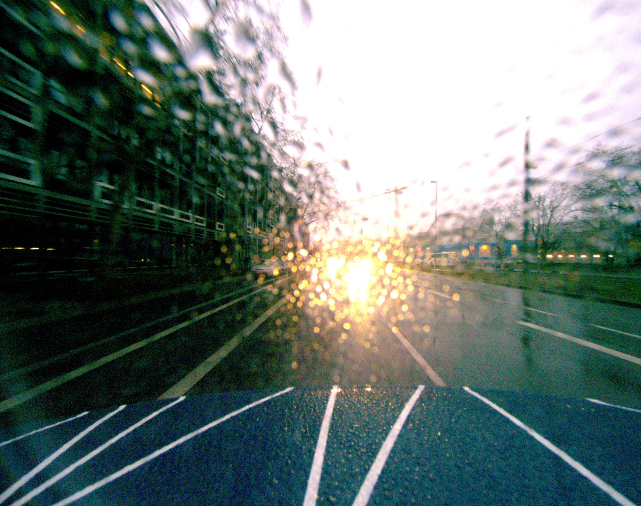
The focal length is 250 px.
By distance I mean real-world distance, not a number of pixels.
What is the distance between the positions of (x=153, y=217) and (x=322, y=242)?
4742 centimetres

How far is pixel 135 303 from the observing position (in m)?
8.95

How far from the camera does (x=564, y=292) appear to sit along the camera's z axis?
10.4 metres

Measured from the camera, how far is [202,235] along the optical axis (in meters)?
28.4

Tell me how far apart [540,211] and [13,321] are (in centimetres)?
6249

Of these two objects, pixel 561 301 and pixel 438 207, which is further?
pixel 438 207

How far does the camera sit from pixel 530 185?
46.8 ft

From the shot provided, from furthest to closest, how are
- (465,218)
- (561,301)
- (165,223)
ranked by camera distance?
(165,223), (465,218), (561,301)

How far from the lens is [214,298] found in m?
10.8

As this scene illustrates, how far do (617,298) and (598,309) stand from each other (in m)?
3.08

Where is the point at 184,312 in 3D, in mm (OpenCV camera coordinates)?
(-4258, 1875, 8263)

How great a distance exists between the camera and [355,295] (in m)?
11.4

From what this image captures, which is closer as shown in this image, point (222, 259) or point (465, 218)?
point (465, 218)

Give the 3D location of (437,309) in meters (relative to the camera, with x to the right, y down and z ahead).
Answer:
(3.91, 1.90, 8.17)

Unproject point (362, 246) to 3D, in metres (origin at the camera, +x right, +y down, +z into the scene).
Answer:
(11.73, -1.71, 69.17)

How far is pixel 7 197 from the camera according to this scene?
12.0 meters

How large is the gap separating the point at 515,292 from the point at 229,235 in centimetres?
2919

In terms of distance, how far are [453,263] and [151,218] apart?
5935cm

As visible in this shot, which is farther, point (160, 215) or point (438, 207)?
point (438, 207)

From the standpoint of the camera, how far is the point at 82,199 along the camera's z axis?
15.3 meters

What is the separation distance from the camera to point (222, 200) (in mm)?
31984

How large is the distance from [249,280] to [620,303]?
18359 millimetres

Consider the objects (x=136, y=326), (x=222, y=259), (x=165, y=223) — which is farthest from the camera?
(x=222, y=259)
